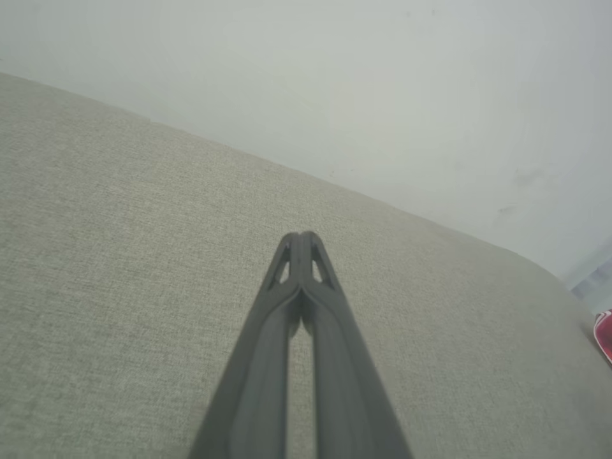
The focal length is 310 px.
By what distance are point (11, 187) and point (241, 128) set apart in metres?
0.444

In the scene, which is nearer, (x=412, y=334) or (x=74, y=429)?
(x=74, y=429)

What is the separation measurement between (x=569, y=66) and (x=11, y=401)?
90.8cm

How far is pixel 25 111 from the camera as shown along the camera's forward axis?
30.4cm

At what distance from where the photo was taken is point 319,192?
16.82 inches

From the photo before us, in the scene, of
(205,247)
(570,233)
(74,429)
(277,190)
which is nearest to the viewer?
(74,429)

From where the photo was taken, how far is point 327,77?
57.4 centimetres

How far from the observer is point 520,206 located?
2.661ft

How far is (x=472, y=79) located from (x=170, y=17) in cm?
56.3

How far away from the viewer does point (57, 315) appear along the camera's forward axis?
0.567ft

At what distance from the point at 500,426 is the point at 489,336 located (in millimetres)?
101

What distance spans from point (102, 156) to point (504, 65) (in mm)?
697

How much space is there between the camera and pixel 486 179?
748 millimetres

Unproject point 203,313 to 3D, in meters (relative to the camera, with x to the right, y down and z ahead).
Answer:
(-0.068, 0.056, 0.210)

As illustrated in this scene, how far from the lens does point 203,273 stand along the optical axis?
23.4cm

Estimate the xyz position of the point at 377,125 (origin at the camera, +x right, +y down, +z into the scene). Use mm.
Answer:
(149, -217, 639)

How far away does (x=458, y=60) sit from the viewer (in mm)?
572

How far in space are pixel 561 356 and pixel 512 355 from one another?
0.102 metres

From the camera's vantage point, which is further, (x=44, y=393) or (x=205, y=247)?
(x=205, y=247)

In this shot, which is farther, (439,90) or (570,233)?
(570,233)

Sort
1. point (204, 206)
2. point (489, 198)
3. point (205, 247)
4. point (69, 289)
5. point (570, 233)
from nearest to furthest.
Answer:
point (69, 289) < point (205, 247) < point (204, 206) < point (489, 198) < point (570, 233)

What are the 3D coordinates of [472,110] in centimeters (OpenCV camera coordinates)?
(35.0, -25.0, 63.7)

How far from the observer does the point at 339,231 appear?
358mm
